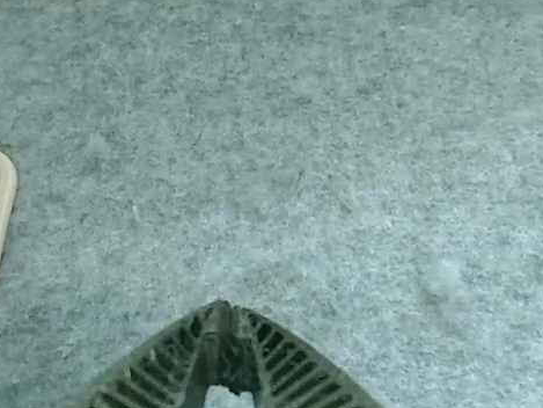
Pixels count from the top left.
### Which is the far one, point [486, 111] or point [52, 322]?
point [486, 111]

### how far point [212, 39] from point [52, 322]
146 mm

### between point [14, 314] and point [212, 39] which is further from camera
point [212, 39]

